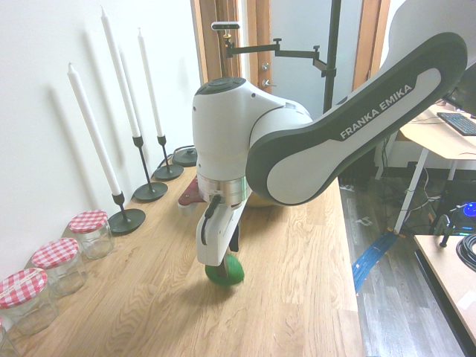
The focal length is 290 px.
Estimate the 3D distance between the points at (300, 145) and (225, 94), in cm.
12.0
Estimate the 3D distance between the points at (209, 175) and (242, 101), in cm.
11.7
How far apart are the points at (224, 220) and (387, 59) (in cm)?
28.8
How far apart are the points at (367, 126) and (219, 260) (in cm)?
27.4
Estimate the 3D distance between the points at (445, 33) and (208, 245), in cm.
36.7
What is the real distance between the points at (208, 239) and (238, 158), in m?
0.124
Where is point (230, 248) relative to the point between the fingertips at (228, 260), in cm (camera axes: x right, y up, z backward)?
0.4, 2.1, -1.5
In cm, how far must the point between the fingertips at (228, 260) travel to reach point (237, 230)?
6.4
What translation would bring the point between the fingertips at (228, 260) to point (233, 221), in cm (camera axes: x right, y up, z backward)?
1.0, 9.0, 8.9
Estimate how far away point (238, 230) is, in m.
0.571
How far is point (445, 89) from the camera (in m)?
0.298
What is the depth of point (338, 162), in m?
0.321
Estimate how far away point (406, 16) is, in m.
0.318
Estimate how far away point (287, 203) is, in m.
0.340
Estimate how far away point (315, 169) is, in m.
0.316
